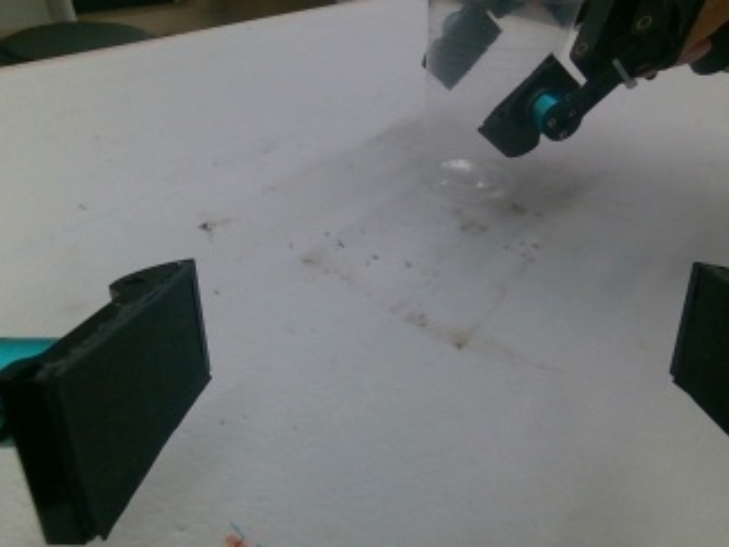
Comparing the spot at pixel 358,301 and the spot at pixel 383,213, the smaller distance from the camera belongs to the spot at pixel 358,301.
The estimated depth of the spot at pixel 675,147 from the camera is three hundred fourteen millimetres.
The distance of the spot at pixel 283,406 from the spot at pixel 383,213 is about one hundred twelve millimetres.
The depth gap between the spot at pixel 283,406 and the farther spot at pixel 263,217 is seventy-six millimetres.
The range from the camera to the spot at pixel 586,459 is one hundred thirty-eight millimetres.
The spot at pixel 486,26 is at a depth of one hundred ninety-eight millimetres.
The segment joining the spot at pixel 675,147 and the spot at pixel 486,26 has a length of one hundred ninety-six millimetres.
